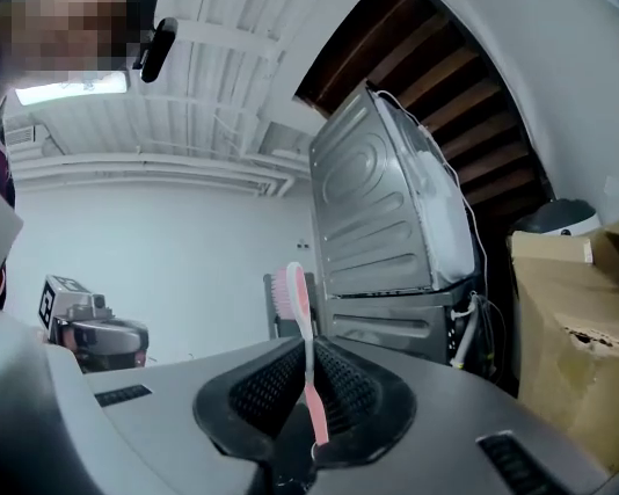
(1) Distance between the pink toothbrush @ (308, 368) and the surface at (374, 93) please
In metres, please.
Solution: approx. 0.90 metres
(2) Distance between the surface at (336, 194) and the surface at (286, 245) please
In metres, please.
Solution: approx. 1.70 metres
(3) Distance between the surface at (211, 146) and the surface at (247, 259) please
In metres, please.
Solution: approx. 1.45 metres
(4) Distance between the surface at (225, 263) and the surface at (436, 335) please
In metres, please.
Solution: approx. 2.03 metres
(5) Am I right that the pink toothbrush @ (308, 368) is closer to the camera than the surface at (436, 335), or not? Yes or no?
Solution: yes
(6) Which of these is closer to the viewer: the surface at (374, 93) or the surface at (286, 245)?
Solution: the surface at (374, 93)
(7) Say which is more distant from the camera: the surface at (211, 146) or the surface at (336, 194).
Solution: the surface at (211, 146)
